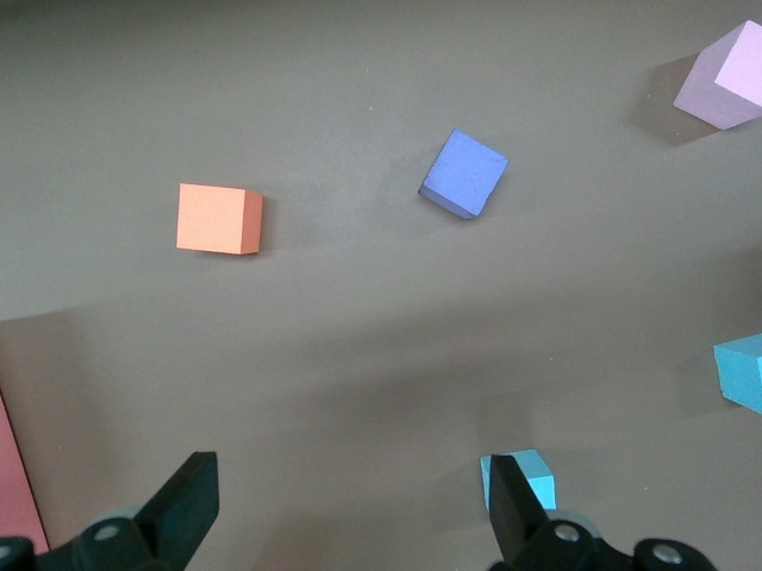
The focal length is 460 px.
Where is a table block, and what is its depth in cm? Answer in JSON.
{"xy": [739, 357], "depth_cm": 46.4}
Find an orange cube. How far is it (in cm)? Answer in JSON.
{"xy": [218, 217], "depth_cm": 41.9}
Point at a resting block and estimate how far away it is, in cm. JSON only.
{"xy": [464, 175], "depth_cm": 41.7}
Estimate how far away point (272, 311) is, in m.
0.491
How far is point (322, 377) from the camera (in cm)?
49.8
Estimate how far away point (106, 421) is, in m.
0.502
